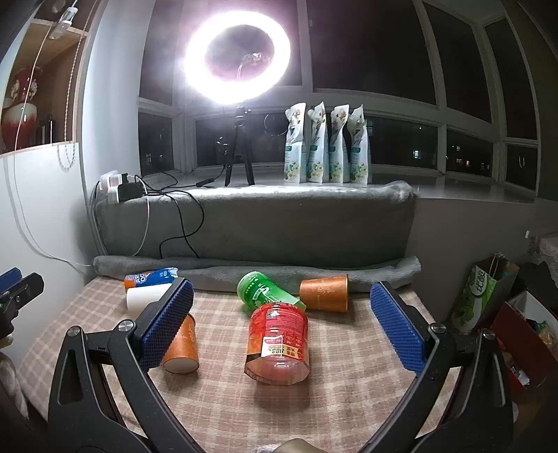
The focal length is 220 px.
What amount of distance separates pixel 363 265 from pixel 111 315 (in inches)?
22.42

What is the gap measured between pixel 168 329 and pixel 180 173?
3.784 feet

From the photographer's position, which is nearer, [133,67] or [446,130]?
[133,67]

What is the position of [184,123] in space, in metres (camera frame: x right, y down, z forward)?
(-0.550, -0.555, 1.064)

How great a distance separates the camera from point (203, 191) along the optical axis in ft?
1.490

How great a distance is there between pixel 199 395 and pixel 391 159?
1361 mm

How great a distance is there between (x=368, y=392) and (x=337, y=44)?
4.822 ft

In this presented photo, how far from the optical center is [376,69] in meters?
0.955

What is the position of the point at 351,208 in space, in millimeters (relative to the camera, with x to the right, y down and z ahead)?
(144, -24, 417)

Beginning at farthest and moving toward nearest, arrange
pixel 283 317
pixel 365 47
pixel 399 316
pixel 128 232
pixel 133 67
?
pixel 365 47 > pixel 133 67 > pixel 128 232 > pixel 283 317 > pixel 399 316

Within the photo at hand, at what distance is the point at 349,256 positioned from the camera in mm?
451

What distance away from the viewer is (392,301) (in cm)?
8.8

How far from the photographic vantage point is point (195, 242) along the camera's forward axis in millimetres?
457

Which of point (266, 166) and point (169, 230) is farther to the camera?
point (266, 166)

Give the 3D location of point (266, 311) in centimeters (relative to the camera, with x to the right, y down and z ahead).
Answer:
(-1.7, 12.1, 26.6)

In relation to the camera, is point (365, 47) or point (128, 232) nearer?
point (128, 232)

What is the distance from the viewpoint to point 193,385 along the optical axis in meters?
0.212

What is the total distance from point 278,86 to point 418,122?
88.6 centimetres

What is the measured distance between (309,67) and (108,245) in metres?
1.234

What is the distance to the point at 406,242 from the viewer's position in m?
0.434

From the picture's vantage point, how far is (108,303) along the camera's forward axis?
34.5 centimetres

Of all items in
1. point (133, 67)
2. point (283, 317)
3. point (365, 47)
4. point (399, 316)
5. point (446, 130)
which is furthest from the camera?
point (446, 130)

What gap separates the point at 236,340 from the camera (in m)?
0.305
